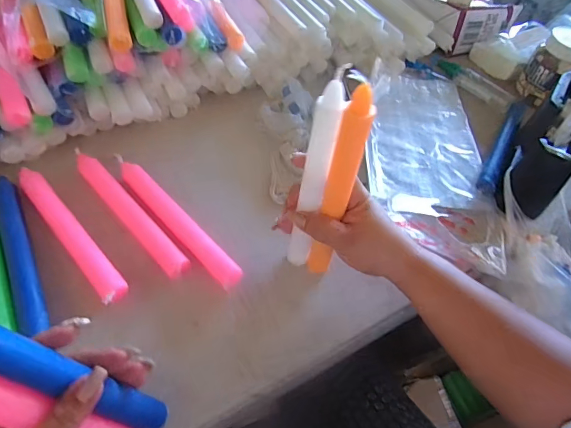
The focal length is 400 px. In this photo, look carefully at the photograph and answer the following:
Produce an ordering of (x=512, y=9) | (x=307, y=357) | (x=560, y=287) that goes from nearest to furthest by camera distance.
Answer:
(x=307, y=357) < (x=560, y=287) < (x=512, y=9)

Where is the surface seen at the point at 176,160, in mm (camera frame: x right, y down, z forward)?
(-133, -67, 497)

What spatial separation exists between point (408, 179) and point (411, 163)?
32mm

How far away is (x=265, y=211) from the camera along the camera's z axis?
0.46 metres

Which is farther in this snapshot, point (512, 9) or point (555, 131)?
point (512, 9)

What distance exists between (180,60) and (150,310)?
32.1cm

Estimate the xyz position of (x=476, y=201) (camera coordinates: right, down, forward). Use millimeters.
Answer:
(228, -16, 462)

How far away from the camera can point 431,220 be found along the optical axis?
401mm

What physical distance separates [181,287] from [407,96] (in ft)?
1.39

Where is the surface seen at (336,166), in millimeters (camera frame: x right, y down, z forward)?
(42, -40, 323)

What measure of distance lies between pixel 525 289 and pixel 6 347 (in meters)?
0.48

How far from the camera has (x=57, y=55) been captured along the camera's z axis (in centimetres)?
47.8

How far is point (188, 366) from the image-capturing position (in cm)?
37.0

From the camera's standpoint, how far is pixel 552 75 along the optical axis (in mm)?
538

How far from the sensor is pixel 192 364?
370 mm

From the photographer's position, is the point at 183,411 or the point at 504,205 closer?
the point at 183,411

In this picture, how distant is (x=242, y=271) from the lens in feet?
1.33

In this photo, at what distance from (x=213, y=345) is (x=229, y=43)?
14.56 inches

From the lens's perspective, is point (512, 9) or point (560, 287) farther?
point (512, 9)

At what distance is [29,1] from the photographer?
0.50 m

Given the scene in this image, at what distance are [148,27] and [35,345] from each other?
35.5cm

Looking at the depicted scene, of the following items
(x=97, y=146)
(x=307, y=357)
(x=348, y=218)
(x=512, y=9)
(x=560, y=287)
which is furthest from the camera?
(x=512, y=9)

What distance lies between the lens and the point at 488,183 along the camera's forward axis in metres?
0.47
